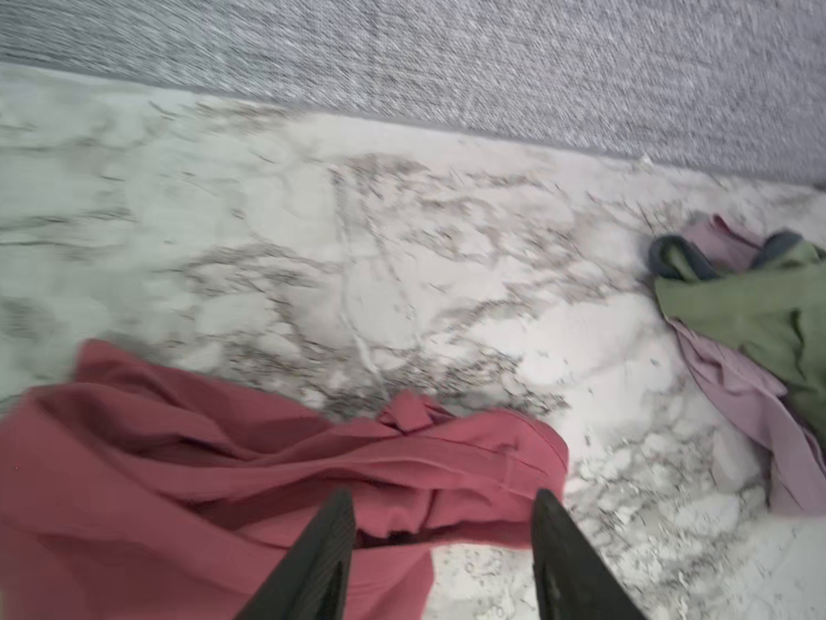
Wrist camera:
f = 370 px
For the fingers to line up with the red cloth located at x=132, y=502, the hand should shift 0.155 metres left.
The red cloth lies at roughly 0.187 metres from the camera.
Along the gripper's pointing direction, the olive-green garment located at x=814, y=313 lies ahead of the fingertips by 0.216 metres.
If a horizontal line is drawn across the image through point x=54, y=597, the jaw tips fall above it.
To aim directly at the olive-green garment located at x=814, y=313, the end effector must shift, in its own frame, down.
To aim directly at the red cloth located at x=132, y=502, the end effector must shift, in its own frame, down.
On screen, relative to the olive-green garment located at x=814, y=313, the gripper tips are lower.
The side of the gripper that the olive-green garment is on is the right.
